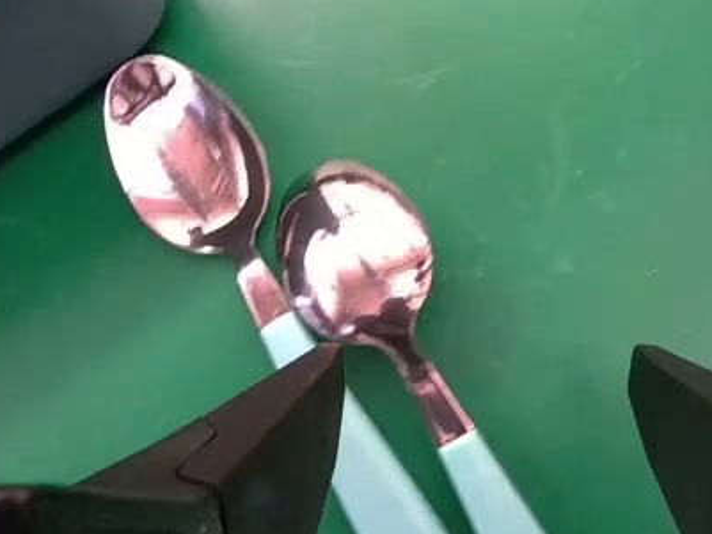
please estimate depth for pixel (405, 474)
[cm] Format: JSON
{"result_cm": 13.2}
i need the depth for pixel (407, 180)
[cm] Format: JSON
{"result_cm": 15.9}
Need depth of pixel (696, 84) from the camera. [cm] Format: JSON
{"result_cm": 14.8}
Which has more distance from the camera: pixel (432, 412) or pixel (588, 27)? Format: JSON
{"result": "pixel (588, 27)"}
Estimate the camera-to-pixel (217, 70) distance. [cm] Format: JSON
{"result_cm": 18.2}
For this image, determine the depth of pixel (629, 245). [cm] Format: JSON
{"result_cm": 14.1}
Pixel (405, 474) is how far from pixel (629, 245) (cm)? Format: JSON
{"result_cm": 8.0}
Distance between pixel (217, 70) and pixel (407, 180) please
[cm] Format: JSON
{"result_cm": 7.0}
